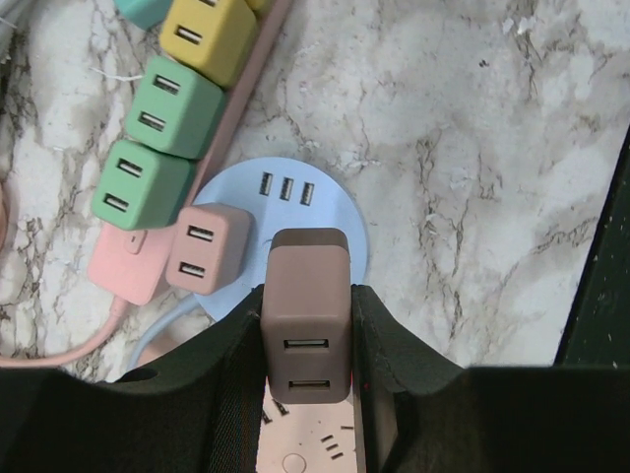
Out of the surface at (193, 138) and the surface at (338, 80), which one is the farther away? the surface at (338, 80)
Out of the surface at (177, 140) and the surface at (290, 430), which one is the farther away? the surface at (290, 430)
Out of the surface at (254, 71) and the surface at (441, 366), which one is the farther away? the surface at (254, 71)
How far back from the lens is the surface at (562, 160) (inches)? 9.8 in
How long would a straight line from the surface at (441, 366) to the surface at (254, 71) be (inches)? 8.6 in
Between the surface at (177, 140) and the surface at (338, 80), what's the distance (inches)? 4.2 in
